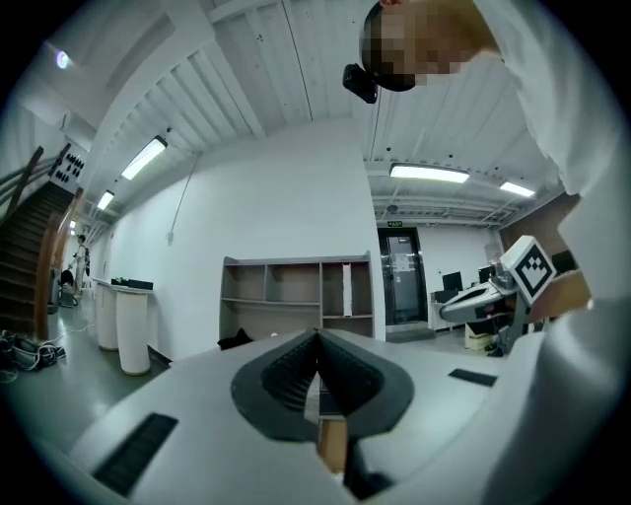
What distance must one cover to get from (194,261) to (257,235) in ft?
2.189

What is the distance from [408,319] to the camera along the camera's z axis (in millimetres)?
3063

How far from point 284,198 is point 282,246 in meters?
0.382

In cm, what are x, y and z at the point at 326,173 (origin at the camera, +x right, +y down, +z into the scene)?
(9.8, -64.3, 108.8)

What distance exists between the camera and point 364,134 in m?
1.492

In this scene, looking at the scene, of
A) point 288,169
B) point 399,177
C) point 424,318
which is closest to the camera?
point 288,169

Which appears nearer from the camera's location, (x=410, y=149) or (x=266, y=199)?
(x=266, y=199)

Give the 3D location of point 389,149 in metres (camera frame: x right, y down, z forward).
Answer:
(1.037, -1.442, 1.663)

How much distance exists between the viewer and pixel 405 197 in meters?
2.438

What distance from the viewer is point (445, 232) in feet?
10.706

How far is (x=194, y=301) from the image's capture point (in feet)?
3.303

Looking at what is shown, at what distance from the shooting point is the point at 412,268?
10.898ft

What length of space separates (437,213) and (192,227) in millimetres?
4782

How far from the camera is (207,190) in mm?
1291

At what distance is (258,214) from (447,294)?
11.480 feet

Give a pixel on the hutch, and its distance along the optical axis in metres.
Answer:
[296, 296], 0.880 metres

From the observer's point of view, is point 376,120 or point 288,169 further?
point 376,120

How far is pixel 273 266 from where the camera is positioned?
870 millimetres
